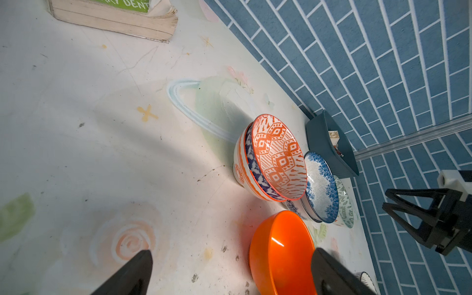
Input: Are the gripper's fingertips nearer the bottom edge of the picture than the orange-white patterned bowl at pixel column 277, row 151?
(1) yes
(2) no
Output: 1
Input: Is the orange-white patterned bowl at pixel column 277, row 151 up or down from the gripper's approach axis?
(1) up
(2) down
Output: 2
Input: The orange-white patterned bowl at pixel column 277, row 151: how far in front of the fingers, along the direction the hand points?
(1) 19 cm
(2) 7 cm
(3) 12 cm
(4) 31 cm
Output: 1
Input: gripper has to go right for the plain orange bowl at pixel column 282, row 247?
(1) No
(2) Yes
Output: 2
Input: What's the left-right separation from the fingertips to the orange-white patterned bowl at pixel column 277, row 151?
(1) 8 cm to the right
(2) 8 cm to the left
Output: 1
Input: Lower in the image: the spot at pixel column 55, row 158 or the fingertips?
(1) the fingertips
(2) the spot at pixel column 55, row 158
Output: 1
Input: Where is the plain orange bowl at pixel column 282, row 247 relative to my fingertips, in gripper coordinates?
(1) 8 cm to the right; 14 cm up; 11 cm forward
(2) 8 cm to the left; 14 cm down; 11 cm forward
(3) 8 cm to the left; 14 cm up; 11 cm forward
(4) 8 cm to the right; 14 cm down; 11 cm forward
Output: 4
